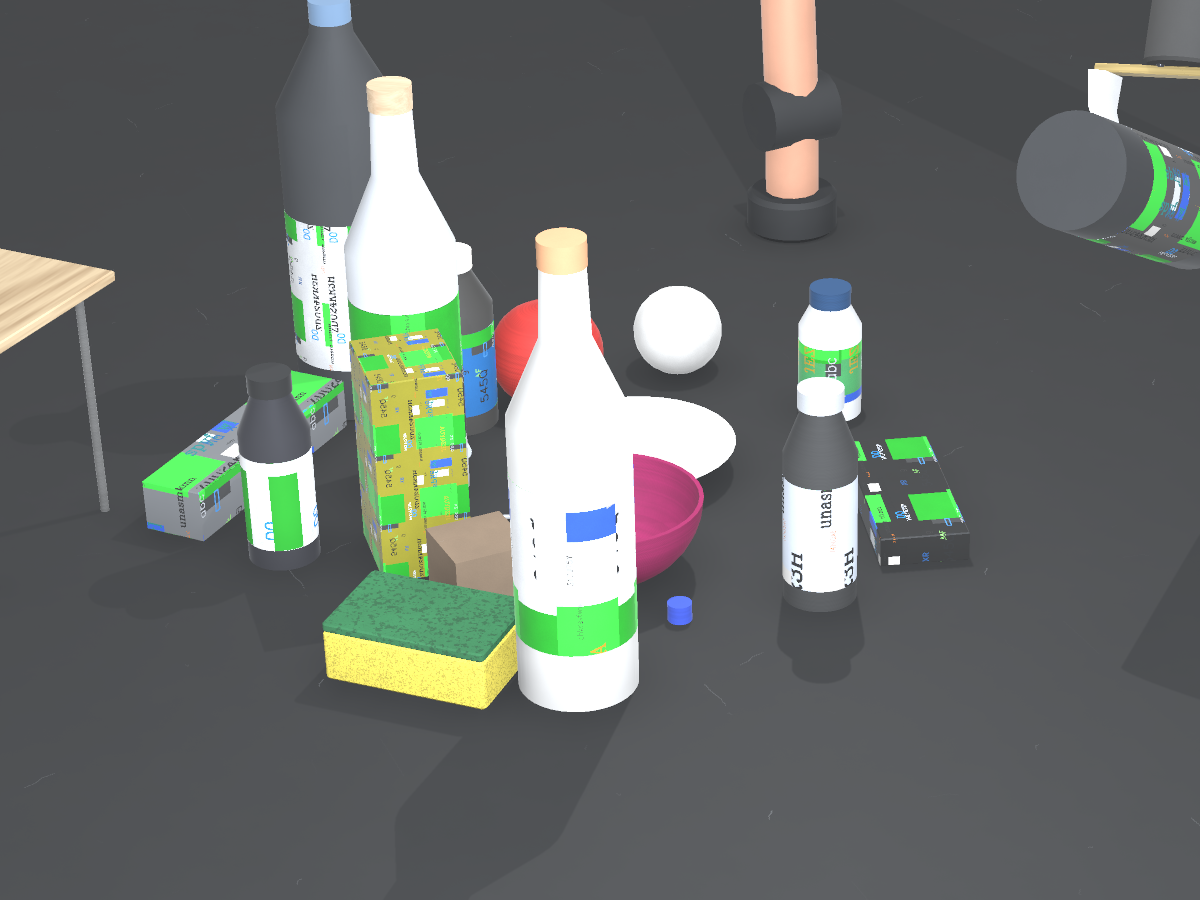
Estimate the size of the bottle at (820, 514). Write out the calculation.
Physical size ≈ 15.6 cm
Edge pixels: (820, 377), (820, 611)
Size in pixels = 611 - 377 = 234 px
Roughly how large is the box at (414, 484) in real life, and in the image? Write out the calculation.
Physical size ≈ 16.3 cm
Edge pixels: (403, 333), (422, 576)
Size in pixels = √((422 - 403)² + (576 - 333)²) = 244 px
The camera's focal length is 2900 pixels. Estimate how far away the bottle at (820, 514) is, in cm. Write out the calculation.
Distance = focal length · physical size / size in pixels = 2900 · 15.6 / 234 = 193.3 cm
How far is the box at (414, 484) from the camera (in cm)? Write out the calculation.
Distance = focal length · physical size / size in pixels = 2900 · 16.3 / 244 = 193.7 cm
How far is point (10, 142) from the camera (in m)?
2.674
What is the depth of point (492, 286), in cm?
235.4
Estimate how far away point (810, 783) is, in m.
1.708
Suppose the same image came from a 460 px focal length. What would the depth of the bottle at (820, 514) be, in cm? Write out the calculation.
Distance = focal length · physical size / size in pixels = 460 · 15.6 / 234 = 30.7 cm
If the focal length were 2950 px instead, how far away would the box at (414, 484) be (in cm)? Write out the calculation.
Distance = focal length · physical size / size in pixels = 2950 · 16.3 / 244 = 197.1 cm
